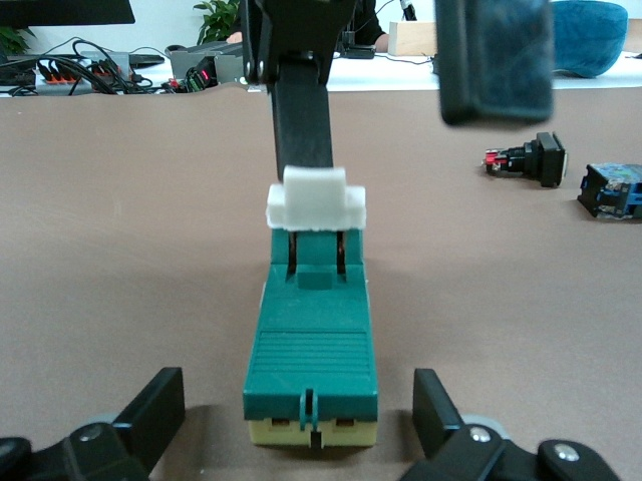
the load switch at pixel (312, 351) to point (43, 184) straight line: 12.7 in
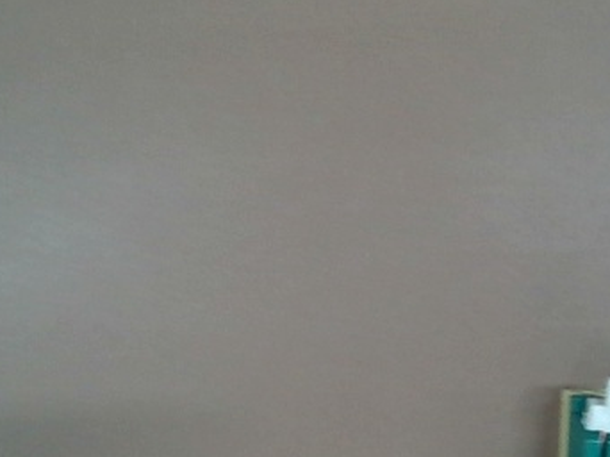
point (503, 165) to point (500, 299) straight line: 3.1 in
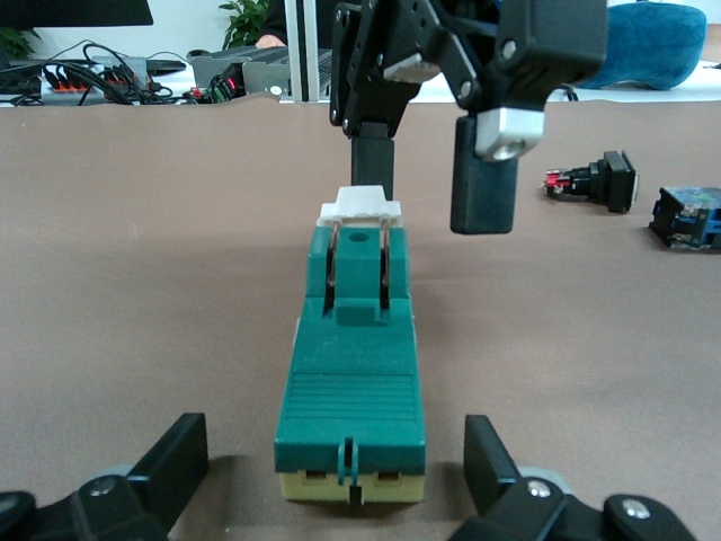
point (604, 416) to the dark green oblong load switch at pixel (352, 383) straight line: 4.0 in
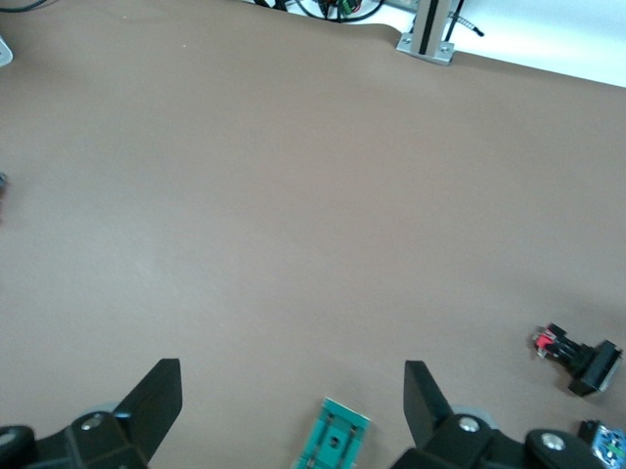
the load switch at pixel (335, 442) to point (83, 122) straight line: 20.8 in
